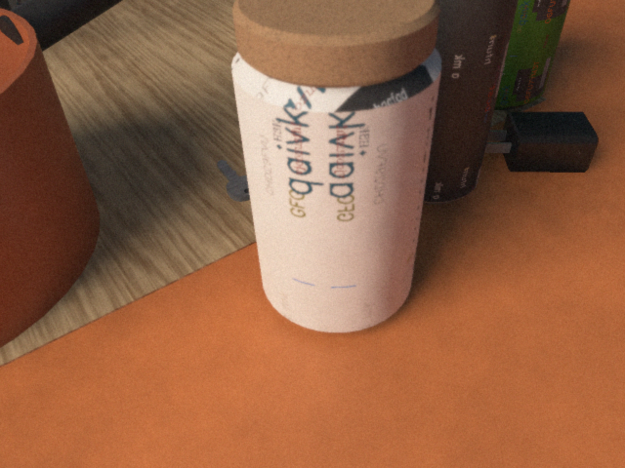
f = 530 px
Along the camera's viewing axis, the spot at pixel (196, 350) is 22.3cm out.
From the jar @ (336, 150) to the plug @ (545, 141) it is 17.6cm.
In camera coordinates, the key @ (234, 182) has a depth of 29.9cm.
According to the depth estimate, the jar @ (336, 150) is 15.9cm from the camera.
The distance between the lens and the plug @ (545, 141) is 28.7cm.
